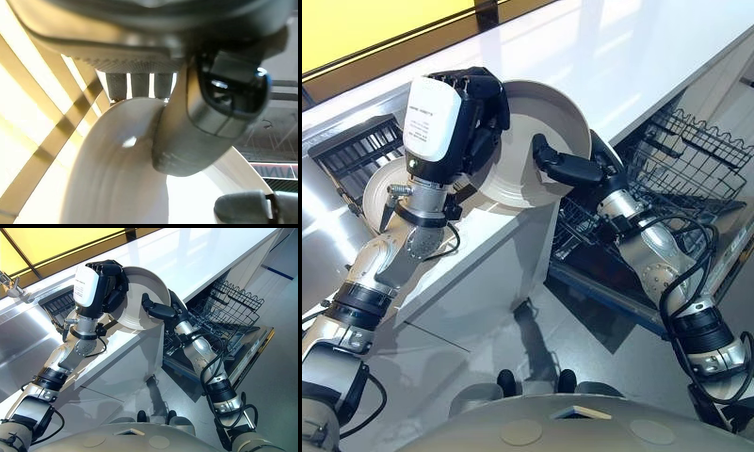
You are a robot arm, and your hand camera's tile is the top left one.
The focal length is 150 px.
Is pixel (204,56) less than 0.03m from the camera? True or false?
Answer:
false
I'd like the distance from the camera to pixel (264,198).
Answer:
About 0.109m from the camera.
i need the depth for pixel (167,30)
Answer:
Roughly 0.049m from the viewpoint.
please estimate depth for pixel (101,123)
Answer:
Depth: 0.094m.
